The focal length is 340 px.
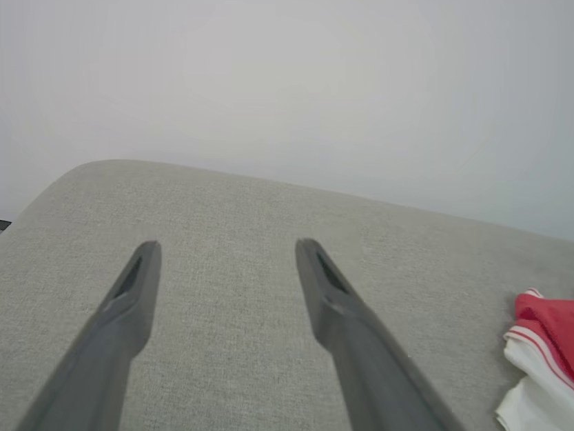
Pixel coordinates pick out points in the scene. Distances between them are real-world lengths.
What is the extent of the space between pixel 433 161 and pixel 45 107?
2.350 feet

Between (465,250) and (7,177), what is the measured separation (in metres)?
0.855

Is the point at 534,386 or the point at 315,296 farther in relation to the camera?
the point at 534,386

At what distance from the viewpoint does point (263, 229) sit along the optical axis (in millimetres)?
365

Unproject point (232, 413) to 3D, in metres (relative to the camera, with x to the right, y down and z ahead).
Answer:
(-0.035, 0.125, 0.215)

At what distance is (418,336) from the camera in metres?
0.297

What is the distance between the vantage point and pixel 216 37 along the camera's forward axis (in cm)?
49.6

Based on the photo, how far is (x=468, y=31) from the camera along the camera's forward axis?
0.521m

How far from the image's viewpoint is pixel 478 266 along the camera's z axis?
1.306 ft

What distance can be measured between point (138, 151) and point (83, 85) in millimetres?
149

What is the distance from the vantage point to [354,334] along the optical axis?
0.074 meters

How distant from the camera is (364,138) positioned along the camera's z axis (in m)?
0.611

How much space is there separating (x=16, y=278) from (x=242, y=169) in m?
0.427

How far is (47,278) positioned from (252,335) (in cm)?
18.0

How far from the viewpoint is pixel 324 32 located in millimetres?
504

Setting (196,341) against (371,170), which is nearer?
(196,341)

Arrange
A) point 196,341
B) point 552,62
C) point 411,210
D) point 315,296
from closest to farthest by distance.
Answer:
point 315,296
point 196,341
point 411,210
point 552,62

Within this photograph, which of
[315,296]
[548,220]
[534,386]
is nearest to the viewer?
[315,296]

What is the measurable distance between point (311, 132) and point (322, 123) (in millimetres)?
25

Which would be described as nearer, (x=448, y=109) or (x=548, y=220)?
(x=448, y=109)

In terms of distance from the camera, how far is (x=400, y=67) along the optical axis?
54.4 cm

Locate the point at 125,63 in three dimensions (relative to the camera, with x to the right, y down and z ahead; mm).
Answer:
(-263, -251, 511)

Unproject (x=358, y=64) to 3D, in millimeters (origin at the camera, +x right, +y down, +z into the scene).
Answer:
(110, -234, 537)
